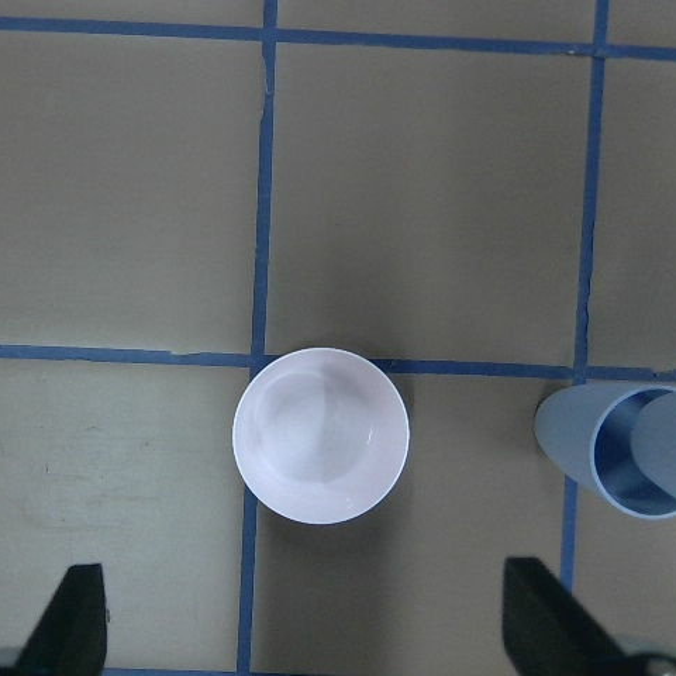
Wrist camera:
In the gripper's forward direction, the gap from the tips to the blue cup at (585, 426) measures 23.8 centimeters.
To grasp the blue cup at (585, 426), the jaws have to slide right.
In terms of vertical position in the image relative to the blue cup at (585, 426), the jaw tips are further down.
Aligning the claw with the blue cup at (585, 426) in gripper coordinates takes 19.1 centimeters right and 2.2 centimeters down.
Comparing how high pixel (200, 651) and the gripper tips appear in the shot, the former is lower.
